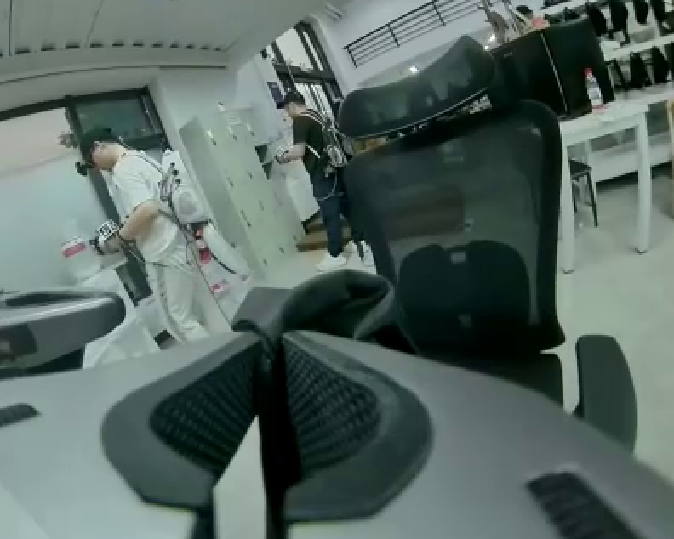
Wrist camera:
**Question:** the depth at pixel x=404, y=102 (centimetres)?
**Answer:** 48.9 centimetres from the camera.

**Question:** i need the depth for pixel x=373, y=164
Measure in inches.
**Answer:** It's 25.7 inches away.

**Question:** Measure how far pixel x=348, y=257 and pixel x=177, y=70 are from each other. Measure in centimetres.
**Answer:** It comes to 283.4 centimetres.

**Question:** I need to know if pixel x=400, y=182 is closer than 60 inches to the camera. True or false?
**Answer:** true

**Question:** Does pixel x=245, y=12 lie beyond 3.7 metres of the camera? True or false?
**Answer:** false

